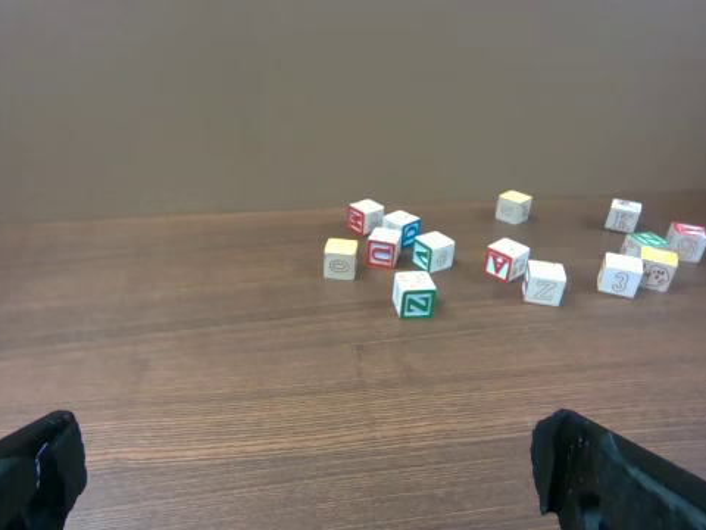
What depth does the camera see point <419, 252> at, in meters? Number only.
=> 0.490
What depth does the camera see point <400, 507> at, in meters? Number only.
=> 0.267
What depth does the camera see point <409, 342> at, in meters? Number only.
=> 0.394
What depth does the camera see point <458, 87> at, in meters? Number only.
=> 0.590
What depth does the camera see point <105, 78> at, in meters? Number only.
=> 0.511
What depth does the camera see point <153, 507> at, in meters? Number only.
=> 0.256
